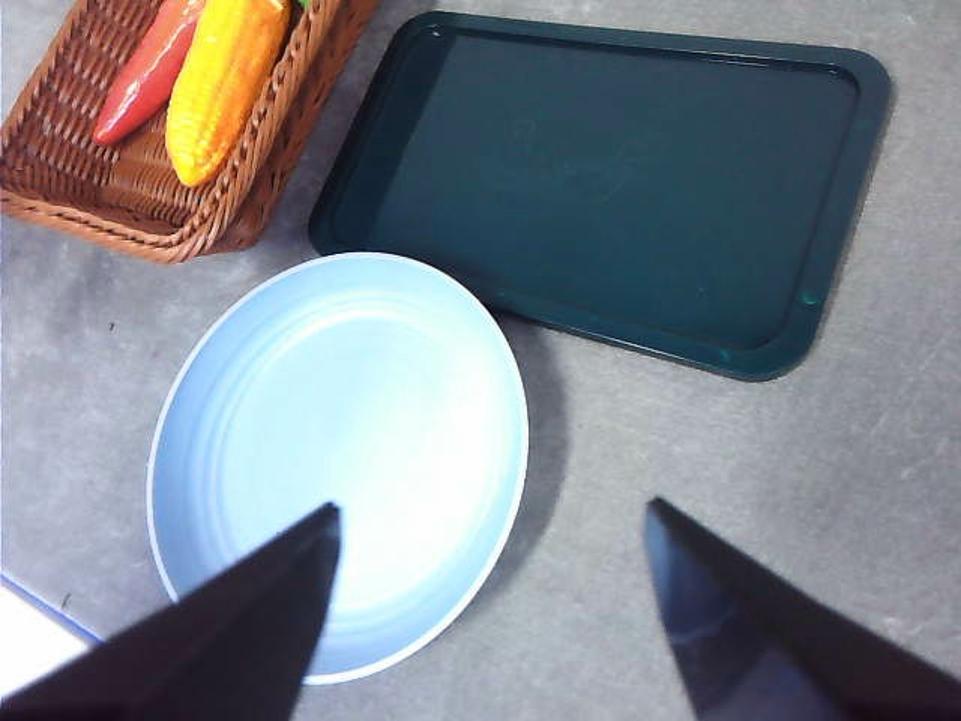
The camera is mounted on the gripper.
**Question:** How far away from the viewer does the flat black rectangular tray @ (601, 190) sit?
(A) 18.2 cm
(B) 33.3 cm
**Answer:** B

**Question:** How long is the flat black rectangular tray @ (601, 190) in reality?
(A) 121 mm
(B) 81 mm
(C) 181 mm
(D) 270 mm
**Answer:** D

